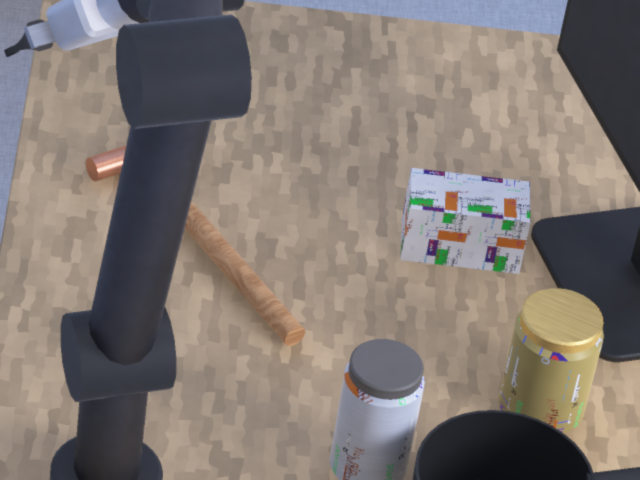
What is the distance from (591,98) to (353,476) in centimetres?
56.3

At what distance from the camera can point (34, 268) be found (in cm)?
279.7

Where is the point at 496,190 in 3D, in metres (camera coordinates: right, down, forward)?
(0.186, -0.052, 2.860)

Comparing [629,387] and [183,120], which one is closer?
[183,120]

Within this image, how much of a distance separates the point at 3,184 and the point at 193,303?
1.135 meters

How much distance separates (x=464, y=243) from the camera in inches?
112.27

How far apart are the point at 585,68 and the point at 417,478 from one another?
620 mm

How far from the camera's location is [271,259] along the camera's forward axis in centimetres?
284.9

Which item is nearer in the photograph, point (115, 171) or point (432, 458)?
point (432, 458)

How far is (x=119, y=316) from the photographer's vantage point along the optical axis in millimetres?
2349

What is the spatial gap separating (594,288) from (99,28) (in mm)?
654

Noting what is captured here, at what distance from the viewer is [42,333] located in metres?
2.727

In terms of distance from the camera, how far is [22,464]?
2.590 meters

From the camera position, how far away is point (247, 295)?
2.781 meters

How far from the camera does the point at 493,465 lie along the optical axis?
2.627m

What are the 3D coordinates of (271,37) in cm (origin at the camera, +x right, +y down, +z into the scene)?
(-5.6, -23.4, 313.5)

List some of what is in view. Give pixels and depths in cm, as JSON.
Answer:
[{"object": "jar", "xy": [552, 358], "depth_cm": 262.6}]

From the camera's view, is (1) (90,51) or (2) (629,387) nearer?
(2) (629,387)
